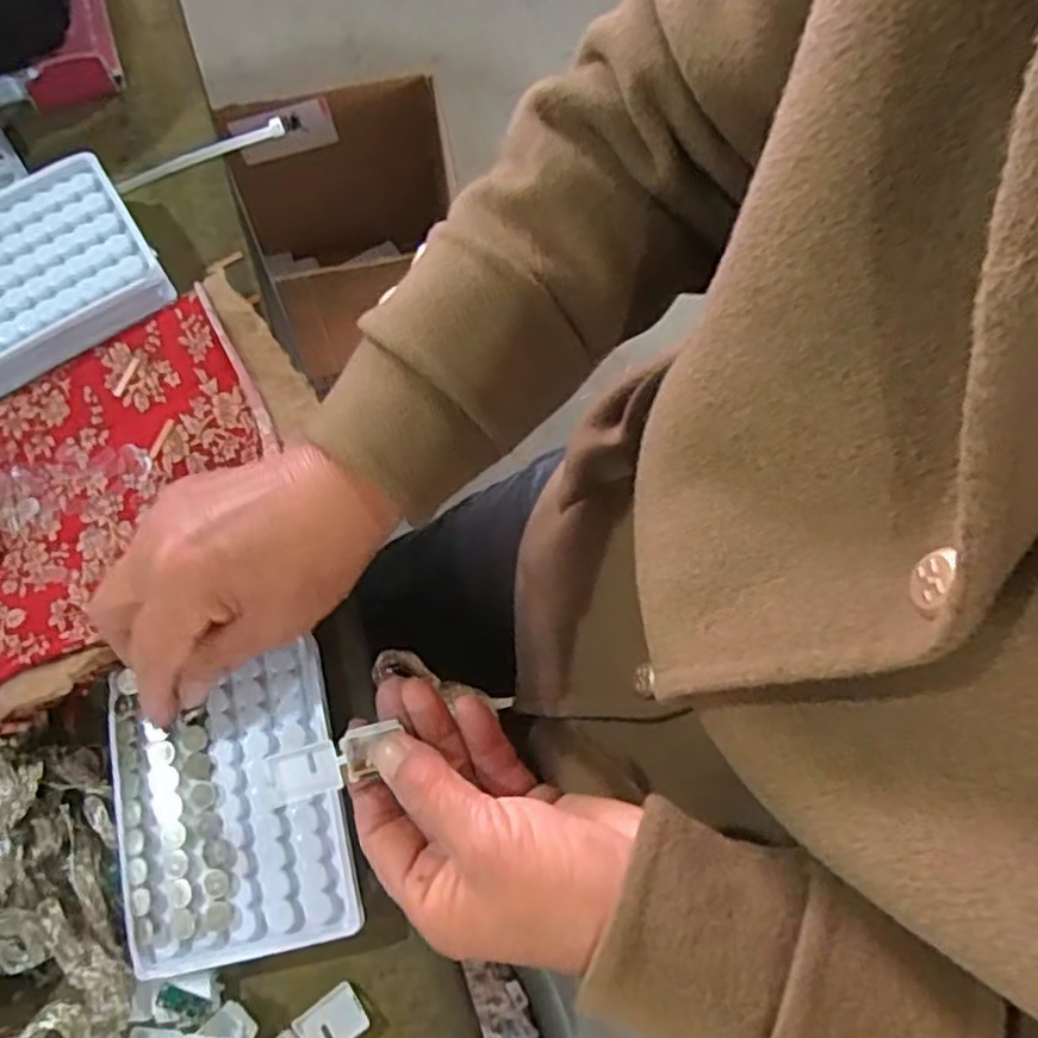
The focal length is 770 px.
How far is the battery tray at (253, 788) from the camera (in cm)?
32.9
